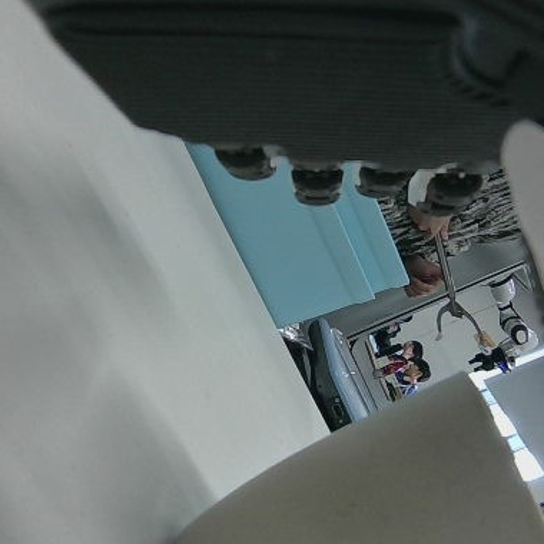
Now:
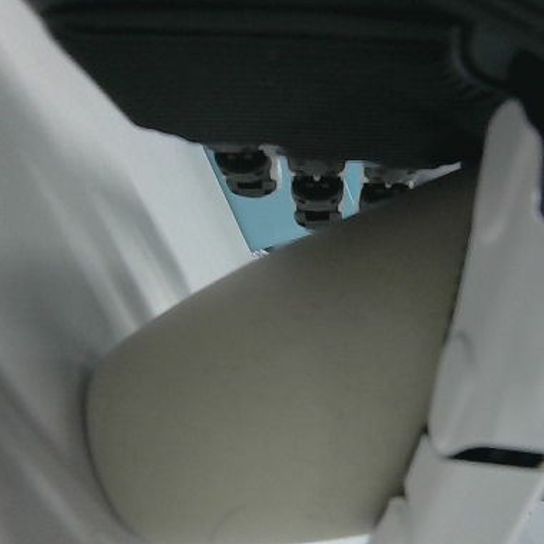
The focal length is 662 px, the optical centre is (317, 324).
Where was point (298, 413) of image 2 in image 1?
out of view
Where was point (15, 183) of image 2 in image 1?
[127, 392]
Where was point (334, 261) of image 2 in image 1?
[371, 487]
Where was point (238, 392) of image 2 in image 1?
out of view
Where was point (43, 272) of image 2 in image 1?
[152, 459]
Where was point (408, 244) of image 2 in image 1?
[421, 481]
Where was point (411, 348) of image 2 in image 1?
out of view
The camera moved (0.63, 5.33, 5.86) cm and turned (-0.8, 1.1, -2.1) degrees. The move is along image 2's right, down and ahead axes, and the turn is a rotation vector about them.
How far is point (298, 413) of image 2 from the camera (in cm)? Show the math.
Match in image 1: out of view, so can't triangulate
Estimated depth ≈ 12.0 cm
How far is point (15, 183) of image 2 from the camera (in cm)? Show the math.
Match in image 1: (127, 392)
Lens distortion: small
Without the rotation = (127, 392) rotated by (0.8, -1.1, 2.1) degrees = (111, 376)
Shift in y = 376 - 183 = 193 px
Pixels from centre = 376 - 324 = 52 px
Depth = (focal length × move down - pixels from centre × move ahead) / shift = (662 × 5.33 - 52 × 5.86) / 193 = (3528.46 - 304.72) / 193 = 3223.74 / 193 = 16.7 cm
